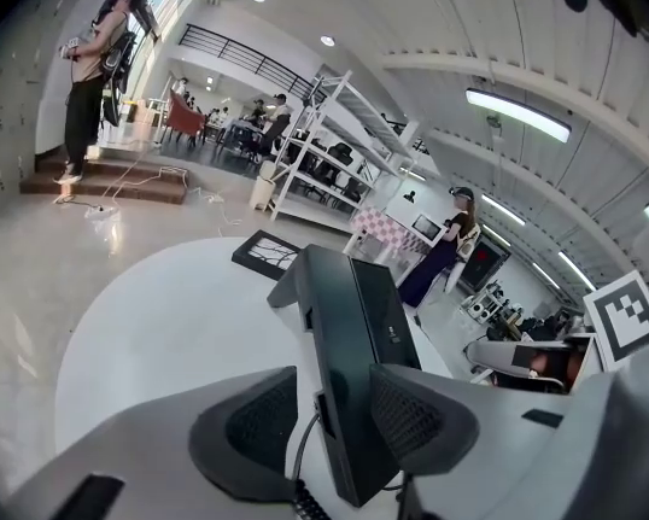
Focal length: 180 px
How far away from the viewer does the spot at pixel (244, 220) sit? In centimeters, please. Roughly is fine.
187 centimeters.
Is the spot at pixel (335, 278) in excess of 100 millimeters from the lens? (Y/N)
Y.
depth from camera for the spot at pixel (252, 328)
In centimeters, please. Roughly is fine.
17 centimeters.
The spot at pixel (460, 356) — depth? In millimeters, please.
1766 millimeters.
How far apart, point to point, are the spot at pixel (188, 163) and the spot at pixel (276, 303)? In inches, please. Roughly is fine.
98 inches.
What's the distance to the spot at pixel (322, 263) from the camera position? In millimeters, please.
146 millimeters.
